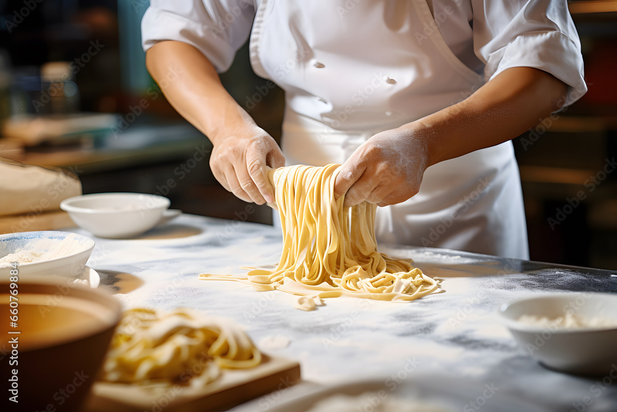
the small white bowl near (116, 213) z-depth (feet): 4
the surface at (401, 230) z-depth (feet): 4
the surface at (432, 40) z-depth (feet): 4
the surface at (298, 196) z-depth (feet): 4
